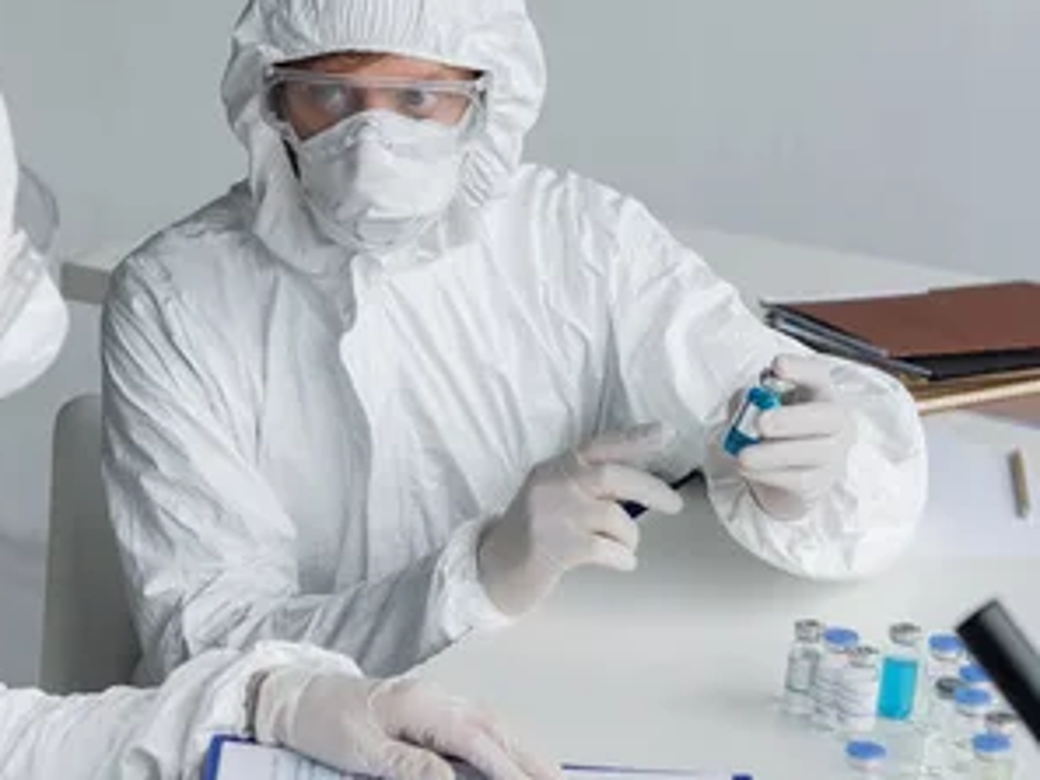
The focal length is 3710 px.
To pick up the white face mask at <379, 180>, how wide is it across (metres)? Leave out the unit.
0.11
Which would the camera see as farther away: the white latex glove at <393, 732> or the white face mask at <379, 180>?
white face mask
